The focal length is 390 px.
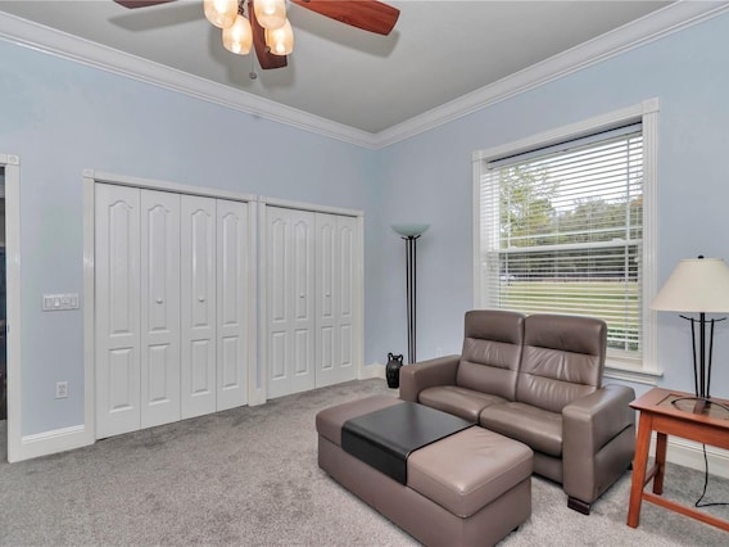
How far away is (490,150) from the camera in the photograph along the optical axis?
3.59 metres

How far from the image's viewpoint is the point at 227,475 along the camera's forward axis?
250 cm

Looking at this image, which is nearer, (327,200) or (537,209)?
(537,209)

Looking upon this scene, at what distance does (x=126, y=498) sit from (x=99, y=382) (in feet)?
3.96

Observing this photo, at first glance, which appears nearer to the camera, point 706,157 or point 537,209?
point 706,157

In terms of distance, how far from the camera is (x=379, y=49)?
3005 mm

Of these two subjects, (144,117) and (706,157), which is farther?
(144,117)

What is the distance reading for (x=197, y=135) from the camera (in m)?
3.58

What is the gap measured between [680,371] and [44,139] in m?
4.71

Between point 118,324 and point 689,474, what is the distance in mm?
4191

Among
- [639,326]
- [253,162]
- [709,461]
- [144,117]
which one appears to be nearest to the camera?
[709,461]

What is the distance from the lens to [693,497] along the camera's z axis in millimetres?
2081

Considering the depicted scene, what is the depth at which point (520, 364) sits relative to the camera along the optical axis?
2828mm

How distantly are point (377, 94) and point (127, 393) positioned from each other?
135 inches

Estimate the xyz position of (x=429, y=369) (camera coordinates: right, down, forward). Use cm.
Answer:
(51, 75, 302)

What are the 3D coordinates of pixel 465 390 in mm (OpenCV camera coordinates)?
(770, 892, 2906)

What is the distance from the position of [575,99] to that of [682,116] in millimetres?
772

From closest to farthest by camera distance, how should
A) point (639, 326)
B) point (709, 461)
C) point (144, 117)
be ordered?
point (709, 461) → point (639, 326) → point (144, 117)

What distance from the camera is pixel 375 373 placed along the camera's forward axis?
4.83 m

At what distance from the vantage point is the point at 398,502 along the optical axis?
185 cm

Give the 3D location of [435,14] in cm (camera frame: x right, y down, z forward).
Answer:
(49, -175, 260)

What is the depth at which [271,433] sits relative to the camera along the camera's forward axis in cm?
316

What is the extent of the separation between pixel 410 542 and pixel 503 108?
3.44 meters
